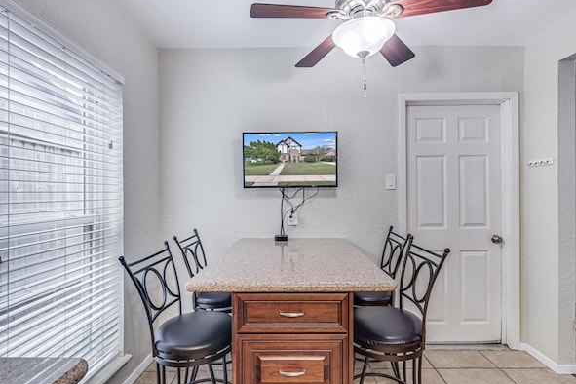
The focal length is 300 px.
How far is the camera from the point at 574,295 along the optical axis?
2.02 meters

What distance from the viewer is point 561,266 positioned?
6.66 ft

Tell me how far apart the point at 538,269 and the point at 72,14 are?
133 inches

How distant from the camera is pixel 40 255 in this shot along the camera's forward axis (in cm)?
135

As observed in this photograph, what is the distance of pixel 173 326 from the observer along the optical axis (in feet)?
4.77

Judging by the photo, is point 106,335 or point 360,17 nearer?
point 360,17

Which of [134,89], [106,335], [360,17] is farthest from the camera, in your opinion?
[134,89]

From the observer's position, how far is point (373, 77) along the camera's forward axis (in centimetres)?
242

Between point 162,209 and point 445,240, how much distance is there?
2.34 metres

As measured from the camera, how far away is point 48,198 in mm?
1408

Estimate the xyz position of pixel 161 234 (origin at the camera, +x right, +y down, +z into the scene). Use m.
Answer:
(-1.03, 0.35, 2.47)

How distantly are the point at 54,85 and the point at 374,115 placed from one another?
6.73ft

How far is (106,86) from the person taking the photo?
1836mm

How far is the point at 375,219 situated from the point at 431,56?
140cm

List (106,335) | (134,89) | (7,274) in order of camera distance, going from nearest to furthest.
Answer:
(7,274)
(106,335)
(134,89)

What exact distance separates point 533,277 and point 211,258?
253 cm

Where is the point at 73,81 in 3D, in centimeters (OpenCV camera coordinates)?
(-109, -56, 157)

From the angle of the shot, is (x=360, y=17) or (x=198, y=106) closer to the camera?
(x=360, y=17)

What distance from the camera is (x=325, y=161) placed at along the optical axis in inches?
91.8

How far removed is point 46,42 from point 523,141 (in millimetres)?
3124

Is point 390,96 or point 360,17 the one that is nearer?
point 360,17

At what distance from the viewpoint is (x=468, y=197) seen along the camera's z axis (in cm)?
243

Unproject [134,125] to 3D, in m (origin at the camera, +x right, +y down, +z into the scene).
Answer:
(-1.07, -0.46, 2.12)
